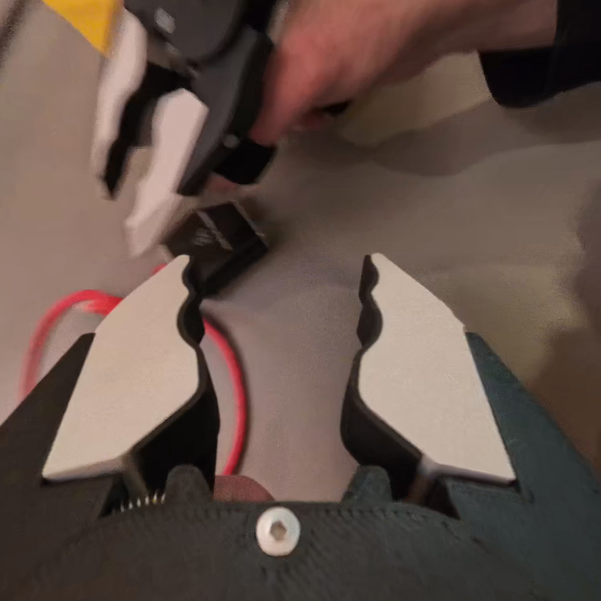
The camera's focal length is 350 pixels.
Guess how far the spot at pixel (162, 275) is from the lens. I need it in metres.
0.108

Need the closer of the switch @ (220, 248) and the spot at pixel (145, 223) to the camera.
spot at pixel (145, 223)

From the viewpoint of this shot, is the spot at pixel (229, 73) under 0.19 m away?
yes

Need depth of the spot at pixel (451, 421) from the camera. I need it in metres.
0.071

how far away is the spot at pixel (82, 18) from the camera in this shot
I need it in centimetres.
26.9

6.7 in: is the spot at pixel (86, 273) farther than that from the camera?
yes

